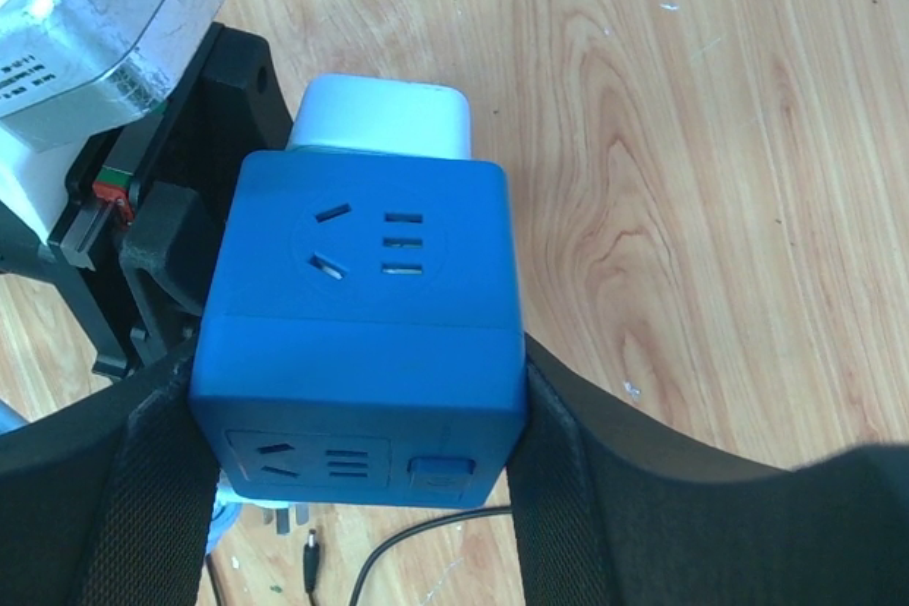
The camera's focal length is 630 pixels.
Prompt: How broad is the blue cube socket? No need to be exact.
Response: Roughly 2 inches.

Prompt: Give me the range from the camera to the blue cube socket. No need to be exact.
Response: Around 4 inches.

